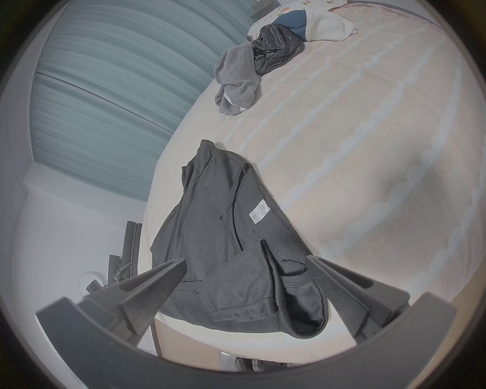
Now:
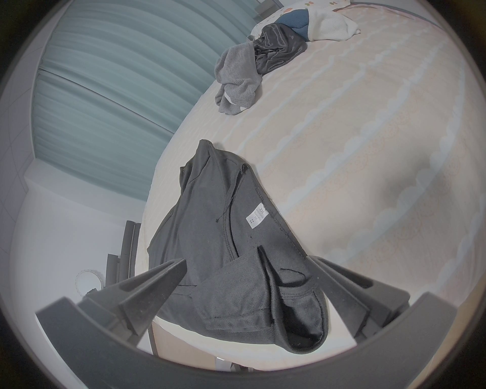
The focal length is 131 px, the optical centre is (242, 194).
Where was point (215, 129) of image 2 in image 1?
[215, 129]
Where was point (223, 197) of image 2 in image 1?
[227, 195]
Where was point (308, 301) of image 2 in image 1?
[309, 288]
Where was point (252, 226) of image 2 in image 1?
[255, 222]
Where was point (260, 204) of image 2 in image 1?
[262, 201]
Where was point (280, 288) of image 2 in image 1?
[283, 277]
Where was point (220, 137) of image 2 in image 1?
[221, 137]
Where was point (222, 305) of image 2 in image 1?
[228, 297]
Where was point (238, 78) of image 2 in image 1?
[238, 79]
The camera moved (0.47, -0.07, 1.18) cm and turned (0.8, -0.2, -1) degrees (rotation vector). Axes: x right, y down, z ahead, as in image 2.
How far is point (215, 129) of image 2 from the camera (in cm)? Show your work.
Match in image 1: (215, 129)
Lens distortion: too large to triangulate
Depth by eye ≈ 36.7 cm
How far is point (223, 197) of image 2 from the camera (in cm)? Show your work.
Match in image 1: (227, 195)
Lens distortion: small
Corrected for the turn = (227, 195) rotated by (-0.8, 0.2, 1) degrees = (227, 197)
Parallax in x = 227 − 223 = 4 px, too small to triangulate
Depth by eye ≈ 22.2 cm
